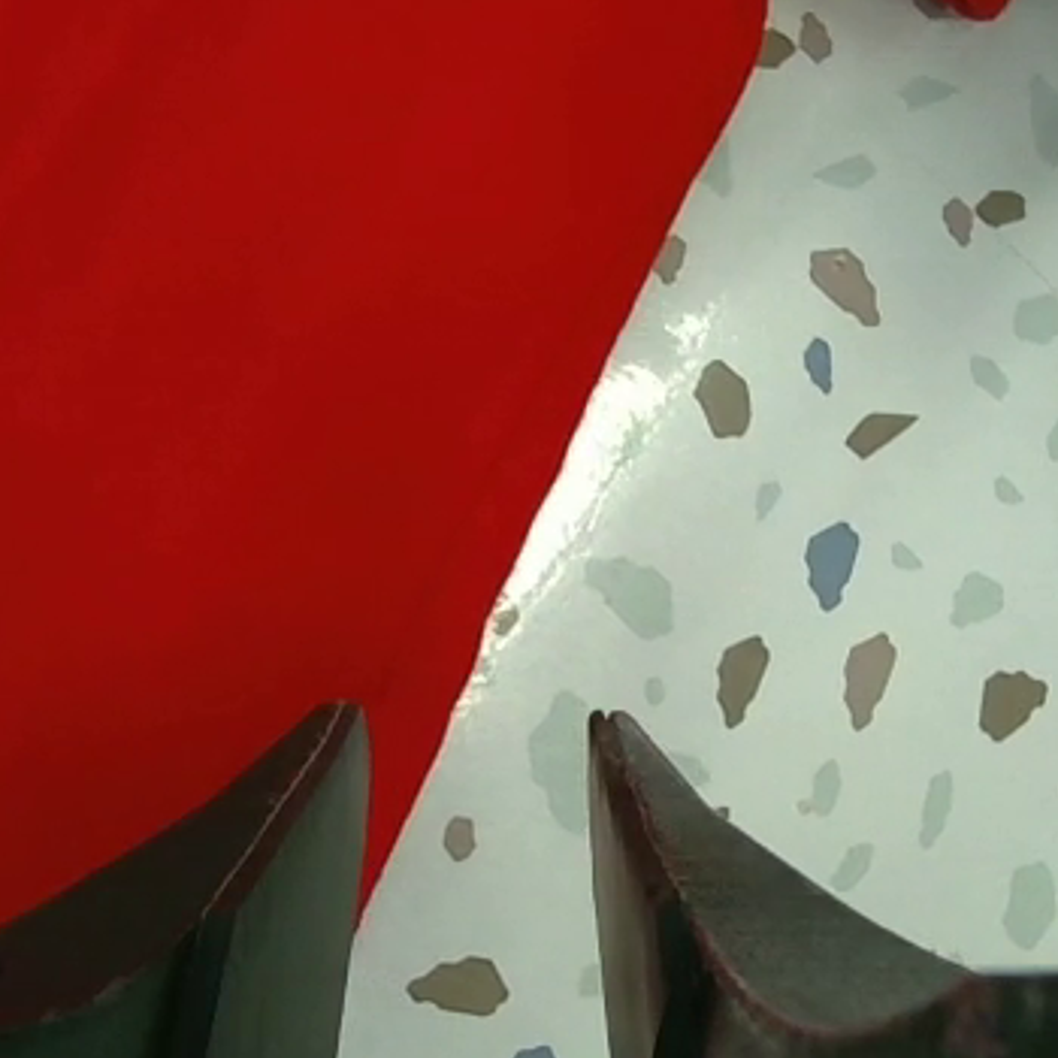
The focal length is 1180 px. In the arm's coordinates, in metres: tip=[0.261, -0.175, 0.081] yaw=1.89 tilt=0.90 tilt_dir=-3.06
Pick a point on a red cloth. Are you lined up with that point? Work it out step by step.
Red cloth: pixel (37, 318)
Spot straight below the gripper: (377, 680)
Gap right in the image ≈ -0.058 m
Gap up in the image ≈ 0.062 m
Image right, in the arm's axes = (cos(yaw), sin(yaw)) = (cos(1.89), sin(1.89)) = (-0.314, 0.949)
Image up, in the arm's axes = (-sin(yaw), cos(yaw)) = (-0.949, -0.314)
Move = gap right × image right + gap up × image up = -0.058 × (-0.314, 0.949) + 0.062 × (-0.949, -0.314) = (-0.041, -0.075) m
Target = tip + move = (0.261, -0.175) + (-0.041, -0.075) = (0.220, -0.250) m
Length of the move = √((-0.041)² + (-0.075)²) = 0.085 m
Lined up (within 0.02 m)? 0.085 ≥ 0.02, so no
